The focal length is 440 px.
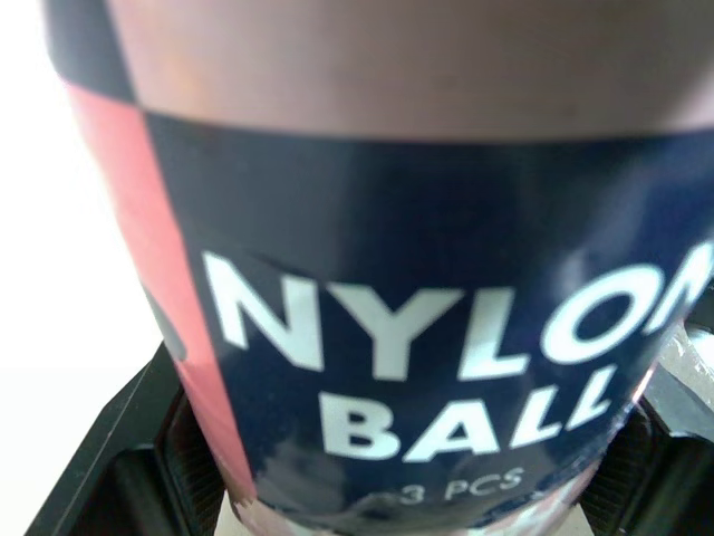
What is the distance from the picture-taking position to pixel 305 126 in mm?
33

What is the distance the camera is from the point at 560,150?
0.106 ft

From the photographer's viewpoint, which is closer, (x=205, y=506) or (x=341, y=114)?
(x=341, y=114)

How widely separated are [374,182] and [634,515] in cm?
6.3

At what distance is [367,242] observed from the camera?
3.6cm

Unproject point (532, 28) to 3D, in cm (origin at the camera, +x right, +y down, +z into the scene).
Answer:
(1.1, -1.6, 2.8)

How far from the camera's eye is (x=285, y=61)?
0.101 feet

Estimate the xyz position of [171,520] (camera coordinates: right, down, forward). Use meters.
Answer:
(-0.027, 0.037, 0.063)

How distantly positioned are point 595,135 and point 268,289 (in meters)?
0.030

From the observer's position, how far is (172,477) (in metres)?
0.058

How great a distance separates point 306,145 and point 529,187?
0.68 inches

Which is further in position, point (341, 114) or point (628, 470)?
point (628, 470)

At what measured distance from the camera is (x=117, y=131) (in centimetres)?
3.8

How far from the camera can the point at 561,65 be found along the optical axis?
1.17 inches

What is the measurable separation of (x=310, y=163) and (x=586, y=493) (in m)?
0.068

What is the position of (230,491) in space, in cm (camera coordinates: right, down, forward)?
(-1.9, 3.3, 6.3)

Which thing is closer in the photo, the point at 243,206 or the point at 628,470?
the point at 243,206

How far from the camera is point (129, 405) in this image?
0.061 meters

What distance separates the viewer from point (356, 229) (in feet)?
0.118
